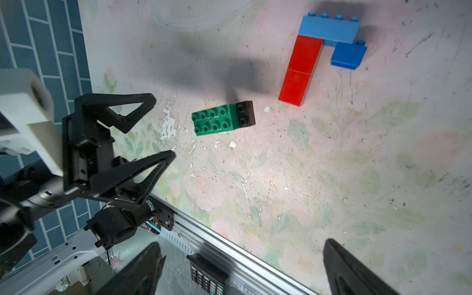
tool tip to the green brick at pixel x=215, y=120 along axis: 156 mm
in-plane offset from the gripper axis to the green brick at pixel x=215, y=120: left by 33 mm, up by 24 mm
